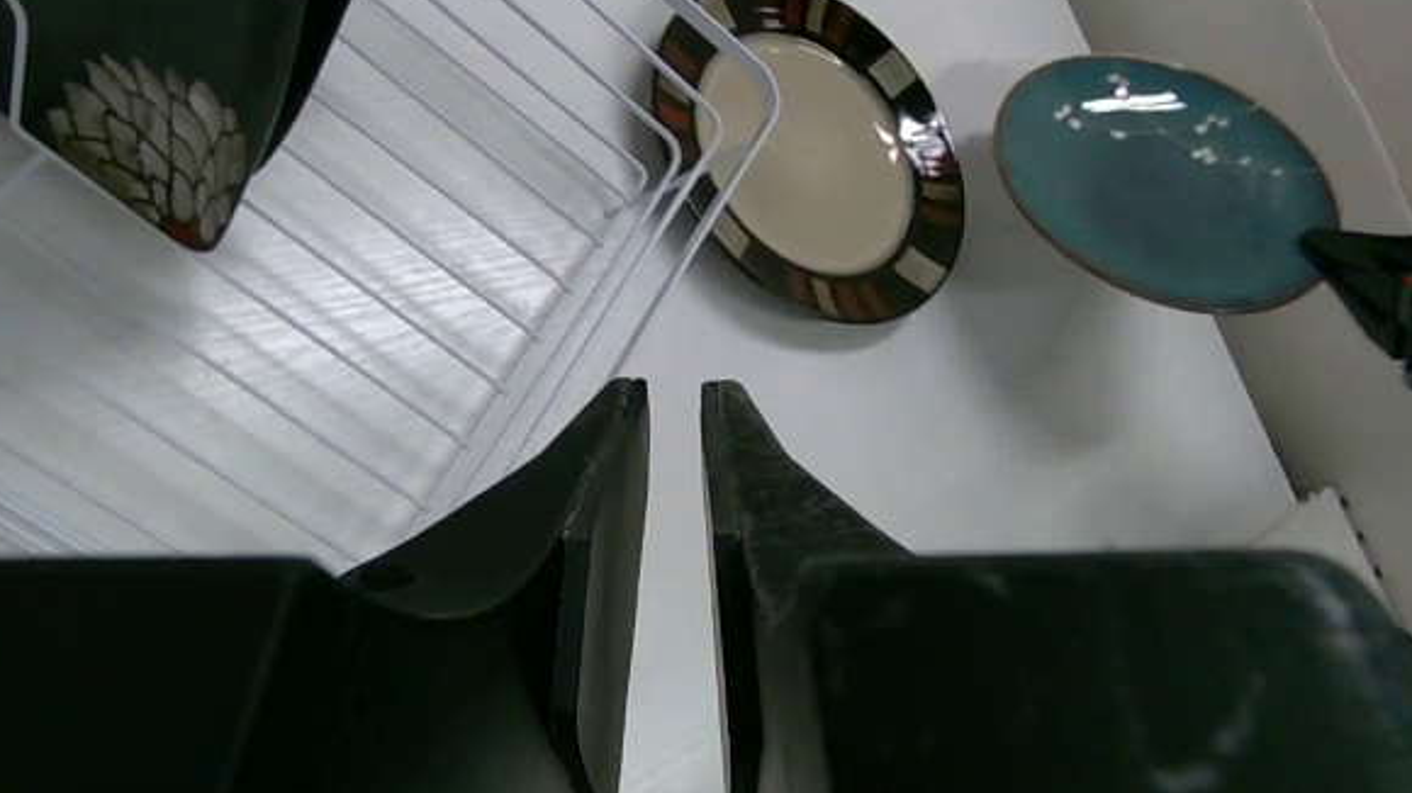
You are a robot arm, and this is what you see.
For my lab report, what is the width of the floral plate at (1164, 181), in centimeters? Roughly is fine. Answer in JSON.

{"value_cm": 19}

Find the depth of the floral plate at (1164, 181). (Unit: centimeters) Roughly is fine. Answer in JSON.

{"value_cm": 60}

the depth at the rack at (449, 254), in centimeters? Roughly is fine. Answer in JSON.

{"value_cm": 43}

